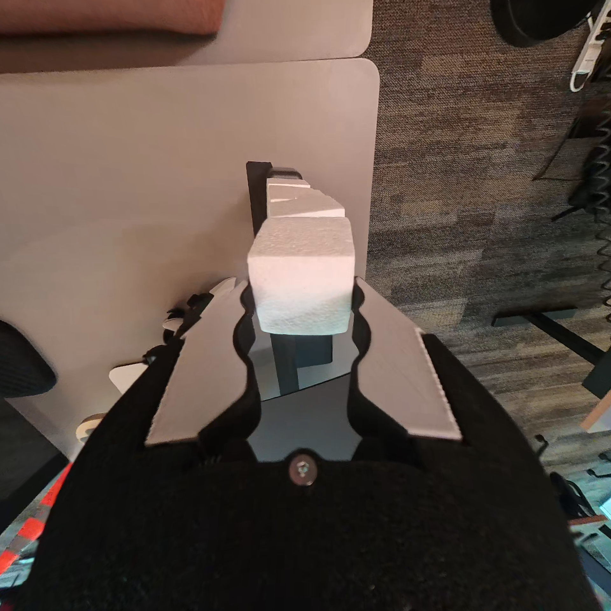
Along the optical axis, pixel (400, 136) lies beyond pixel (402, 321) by 961 millimeters.
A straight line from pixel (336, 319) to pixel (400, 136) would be 1228 millimeters long.
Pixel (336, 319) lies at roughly 131 millimeters from the camera.
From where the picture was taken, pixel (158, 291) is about 454 millimeters away.
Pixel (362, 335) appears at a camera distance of 102 millimeters.
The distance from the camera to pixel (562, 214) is 1310 millimeters.
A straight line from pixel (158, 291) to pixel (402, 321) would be 463 millimeters long.
